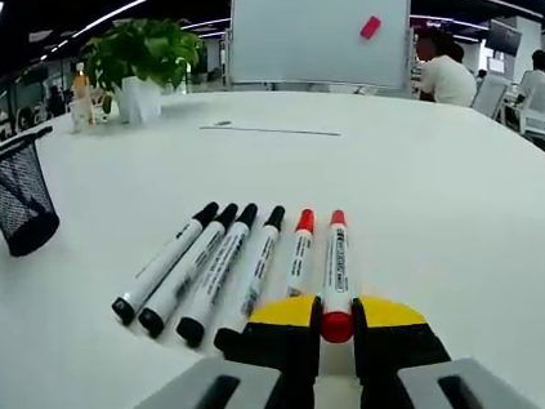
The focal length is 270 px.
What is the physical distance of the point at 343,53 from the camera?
1093mm

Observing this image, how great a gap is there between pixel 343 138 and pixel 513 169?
28.5 cm

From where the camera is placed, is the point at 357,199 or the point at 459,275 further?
the point at 357,199

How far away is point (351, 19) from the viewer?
99.5cm

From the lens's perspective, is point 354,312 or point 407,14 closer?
point 354,312

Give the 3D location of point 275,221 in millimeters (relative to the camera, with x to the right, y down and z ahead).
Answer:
(2, 13, 211)

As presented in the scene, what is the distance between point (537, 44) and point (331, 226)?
7050mm

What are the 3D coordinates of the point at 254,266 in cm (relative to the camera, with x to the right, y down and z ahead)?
(-1.2, 3.9, 16.7)

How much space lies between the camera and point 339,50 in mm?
1092

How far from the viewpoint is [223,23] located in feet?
13.970

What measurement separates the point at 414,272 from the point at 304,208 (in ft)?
0.378

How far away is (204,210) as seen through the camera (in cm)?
22.8

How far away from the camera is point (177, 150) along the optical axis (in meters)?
0.422

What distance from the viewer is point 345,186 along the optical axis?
278mm

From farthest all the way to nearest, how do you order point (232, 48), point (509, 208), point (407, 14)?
1. point (232, 48)
2. point (407, 14)
3. point (509, 208)

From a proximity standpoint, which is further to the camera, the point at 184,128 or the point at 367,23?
the point at 367,23

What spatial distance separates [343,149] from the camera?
1.256ft

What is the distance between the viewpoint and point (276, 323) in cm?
9.0

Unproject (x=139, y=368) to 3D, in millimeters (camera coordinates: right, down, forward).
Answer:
(-75, 87, 113)

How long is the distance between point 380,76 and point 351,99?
0.440 m

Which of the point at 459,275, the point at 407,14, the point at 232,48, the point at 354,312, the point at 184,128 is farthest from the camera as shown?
the point at 232,48

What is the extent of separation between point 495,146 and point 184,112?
2.590 ft

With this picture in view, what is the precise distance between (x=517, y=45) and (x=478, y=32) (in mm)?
2724
